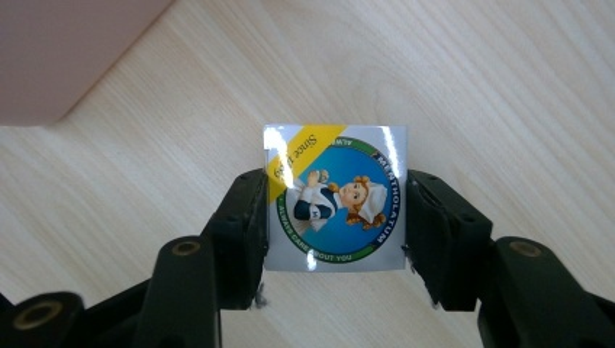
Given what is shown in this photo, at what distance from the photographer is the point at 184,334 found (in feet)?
0.154

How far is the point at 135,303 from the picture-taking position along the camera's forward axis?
6.4 cm

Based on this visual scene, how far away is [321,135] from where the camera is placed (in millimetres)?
99

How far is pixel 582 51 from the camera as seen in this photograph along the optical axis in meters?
0.185

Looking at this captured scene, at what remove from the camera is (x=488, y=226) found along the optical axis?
0.227 feet

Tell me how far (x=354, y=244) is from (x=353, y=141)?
32mm

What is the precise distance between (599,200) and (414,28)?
0.508 ft

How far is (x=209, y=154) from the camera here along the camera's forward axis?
7.40 inches

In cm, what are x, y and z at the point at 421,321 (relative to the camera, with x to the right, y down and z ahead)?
(7.2, 9.3, 19.7)

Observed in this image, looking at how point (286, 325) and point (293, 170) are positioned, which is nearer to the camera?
point (293, 170)

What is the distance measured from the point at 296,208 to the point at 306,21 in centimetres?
13.0

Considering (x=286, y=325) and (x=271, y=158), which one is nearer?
(x=271, y=158)

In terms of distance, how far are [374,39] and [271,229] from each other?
0.137 m

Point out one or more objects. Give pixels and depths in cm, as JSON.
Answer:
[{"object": "small square box", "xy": [334, 196], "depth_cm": 9.7}]

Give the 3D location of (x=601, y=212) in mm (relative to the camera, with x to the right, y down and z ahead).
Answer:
(181, 24, 192)

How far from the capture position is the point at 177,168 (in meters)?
0.188

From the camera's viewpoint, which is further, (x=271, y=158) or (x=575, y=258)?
(x=575, y=258)

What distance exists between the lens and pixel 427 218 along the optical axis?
0.083 m
